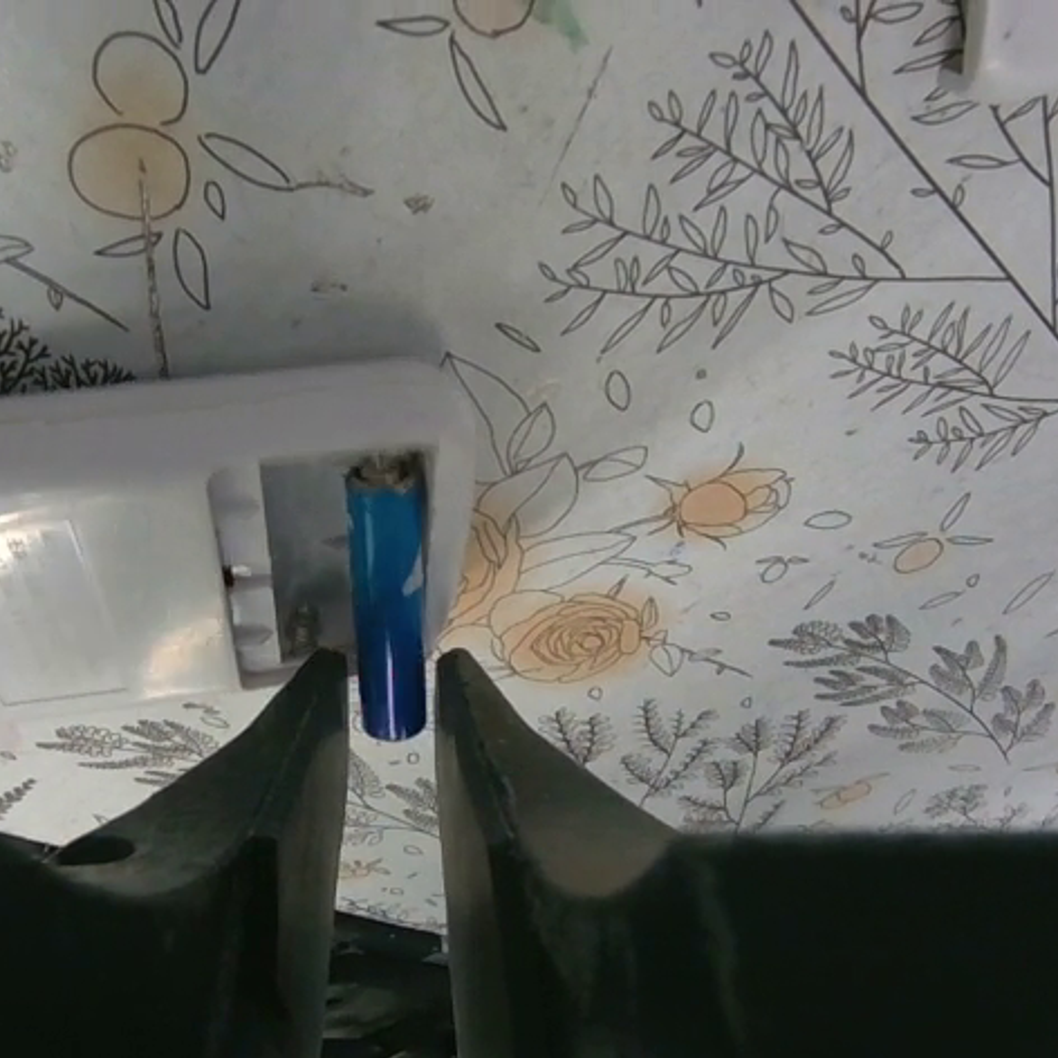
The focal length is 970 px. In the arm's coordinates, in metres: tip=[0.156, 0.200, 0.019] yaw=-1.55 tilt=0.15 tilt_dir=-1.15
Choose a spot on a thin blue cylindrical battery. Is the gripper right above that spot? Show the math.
Thin blue cylindrical battery: at (382, 483)
Going straight down, the gripper lands at: (389, 668)
Offset right in the picture ≈ 0.000 m
Offset up in the picture ≈ 0.036 m
Picture right, in the arm's axes = (cos(yaw), sin(yaw)) = (cos(-1.55), sin(-1.55)) = (0.021, -1.000)
Picture up, in the arm's axes = (-sin(yaw), cos(yaw)) = (1.000, 0.021)
Move = offset right * picture right + offset up * picture up = 0.000 * (0.021, -1.000) + 0.036 * (1.000, 0.021) = (0.036, 0.001) m
New position = tip + move = (0.156, 0.200) + (0.036, 0.001) = (0.192, 0.201) m
Length of the move = sqrt(0.036^2 + 0.001^2) = 0.036 m
Lined up (within 0.02 m)? 0.036 >= 0.02, so no
